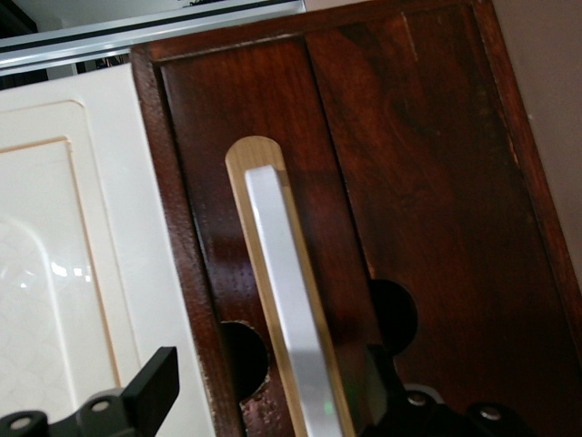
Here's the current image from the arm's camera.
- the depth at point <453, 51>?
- Approximately 193 millimetres.
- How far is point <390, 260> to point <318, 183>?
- About 55 millimetres, straight-line.
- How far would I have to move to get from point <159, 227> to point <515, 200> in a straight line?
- Roughly 190 millimetres in a straight line.
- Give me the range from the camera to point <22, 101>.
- It's 182 millimetres away.
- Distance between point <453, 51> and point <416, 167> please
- About 69 millimetres.
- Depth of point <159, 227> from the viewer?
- Estimated at 181 millimetres.
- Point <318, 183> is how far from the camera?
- About 185 millimetres from the camera.
